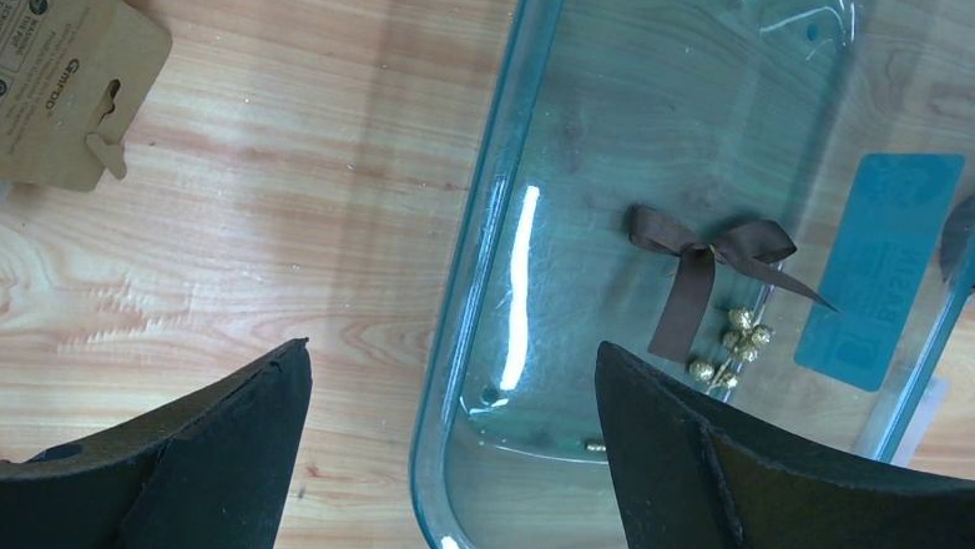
If you scanned the image starting at its right edge, which would you reach last, the cardboard tag @ (40, 55) or the brown ribbon bow @ (756, 245)? The cardboard tag.
After a 180-degree roll of the camera about its lens axis, is the cardboard tag @ (40, 55) pictured to the left or right of the brown ribbon bow @ (756, 245)? Right.
Someone sharing the camera's viewpoint is told to glance toward the gold glitter ball @ (701, 369). With 12 o'clock straight ahead, should they glance nearer 9 o'clock or 3 o'clock? 3 o'clock.
If the gripper was sweeping leftward in the camera view to line up with the gold glitter ball @ (701, 369) and stopped now, which describes its error, overshot or stopped short? Overshot.
